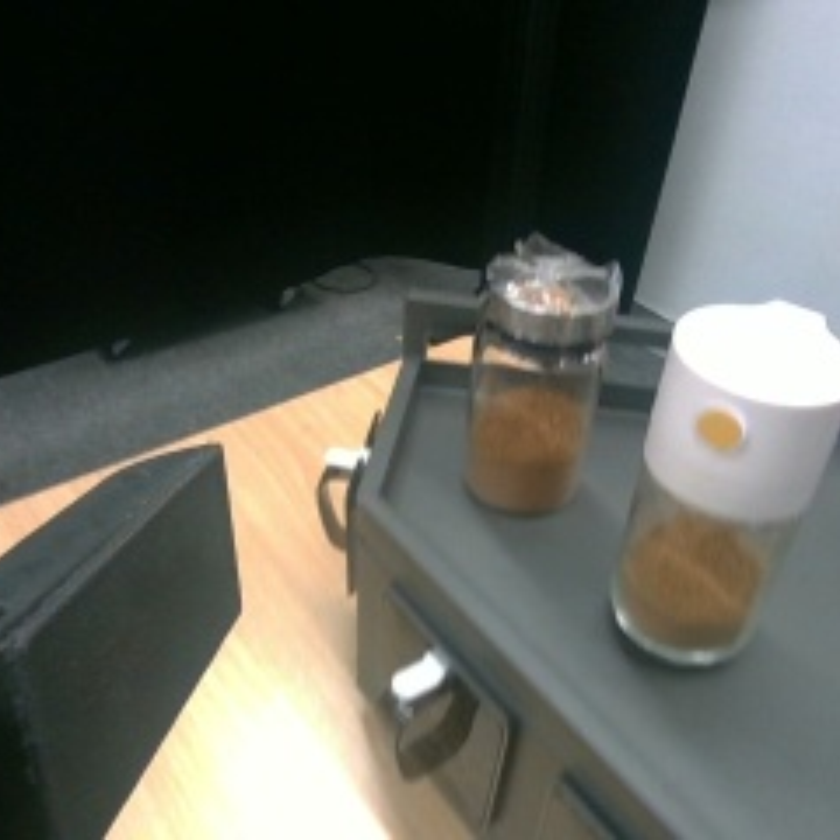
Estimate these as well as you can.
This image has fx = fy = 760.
which way does the white cap @ (761, 379) need to move to get to the silver-lidded jar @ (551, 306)? left or right? left
Is the silver-lidded jar less than 2.2 cm wide? Yes or no? no
